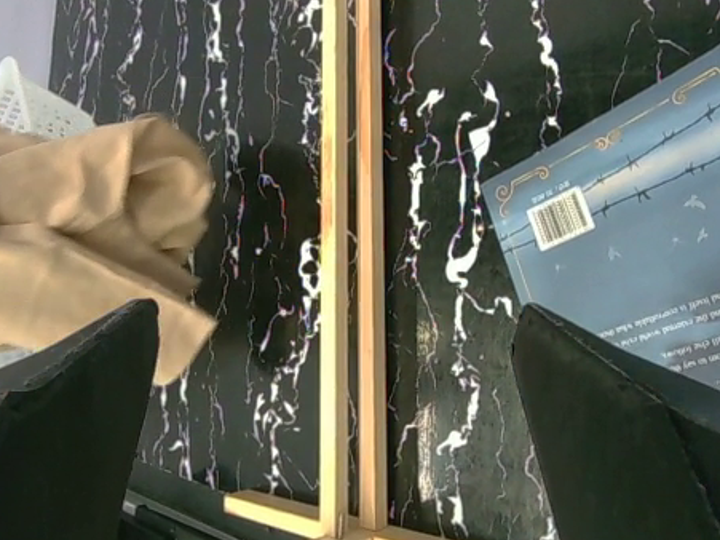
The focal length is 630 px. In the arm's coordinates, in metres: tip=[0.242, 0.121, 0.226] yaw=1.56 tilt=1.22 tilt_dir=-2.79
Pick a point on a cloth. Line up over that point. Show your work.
Cloth: at (5, 240)
Where the gripper would land: (644, 334)
Gap right in the picture: about -0.296 m
Gap up in the picture: about 0.063 m
Picture right, in the arm's axes = (cos(yaw), sin(yaw)) = (cos(1.56), sin(1.56)) = (0.011, 1.000)
Picture up, in the arm's axes = (-sin(yaw), cos(yaw)) = (-1.000, 0.011)
Move = gap right * picture right + gap up * picture up = -0.296 * (0.011, 1.000) + 0.063 * (-1.000, 0.011) = (-0.066, -0.295) m
New position = tip + move = (0.242, 0.121) + (-0.066, -0.295) = (0.176, -0.174) m
Length of the move = sqrt((-0.066)^2 + (-0.295)^2) = 0.302 m
Lined up already (within 0.02 m)? 0.302 >= 0.02, so no
